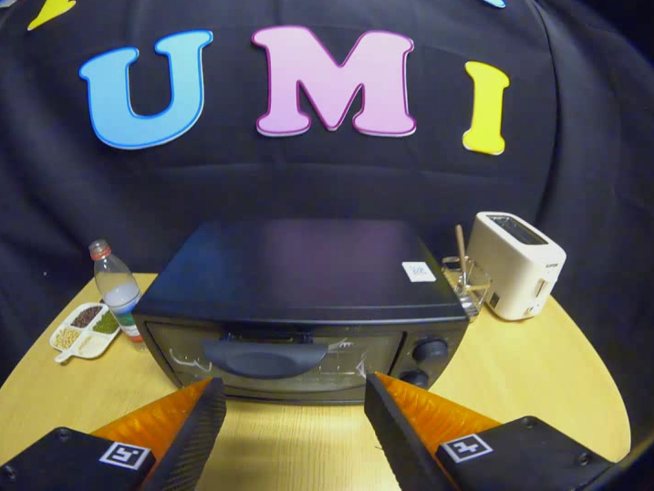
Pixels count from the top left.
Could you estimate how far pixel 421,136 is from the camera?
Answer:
~674 millimetres
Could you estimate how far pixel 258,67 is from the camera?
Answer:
~539 millimetres
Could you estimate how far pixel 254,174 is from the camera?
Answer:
~675 millimetres
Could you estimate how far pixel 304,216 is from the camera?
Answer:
~743 millimetres
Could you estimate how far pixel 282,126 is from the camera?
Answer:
~622 millimetres
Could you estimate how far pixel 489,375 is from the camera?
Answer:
~374 millimetres
